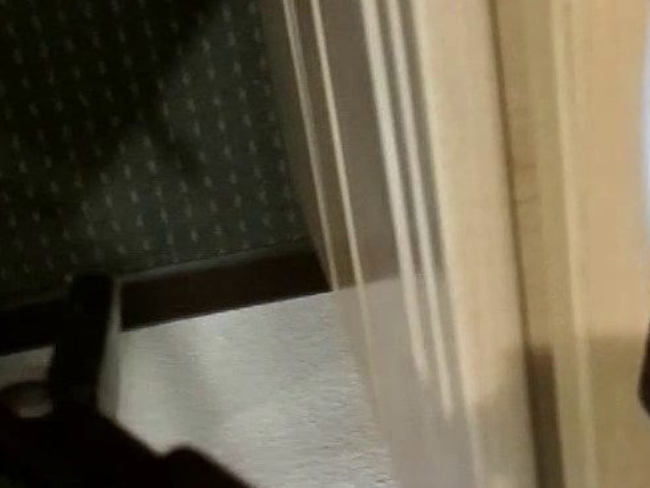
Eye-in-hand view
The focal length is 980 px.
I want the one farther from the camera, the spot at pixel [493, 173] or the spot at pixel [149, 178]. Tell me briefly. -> Looks like the spot at pixel [149, 178].
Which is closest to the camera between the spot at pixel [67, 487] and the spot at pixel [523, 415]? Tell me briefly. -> Looks like the spot at pixel [67, 487].
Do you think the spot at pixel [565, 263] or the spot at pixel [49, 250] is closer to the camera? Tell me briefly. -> The spot at pixel [565, 263] is nearer.
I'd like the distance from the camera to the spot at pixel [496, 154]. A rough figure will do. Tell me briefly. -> 25 cm, roughly.
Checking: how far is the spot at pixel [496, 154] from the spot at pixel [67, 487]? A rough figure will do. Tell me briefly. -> Close to 17 cm.
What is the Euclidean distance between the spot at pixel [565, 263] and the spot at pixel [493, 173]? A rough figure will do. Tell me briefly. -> I get 3 cm.
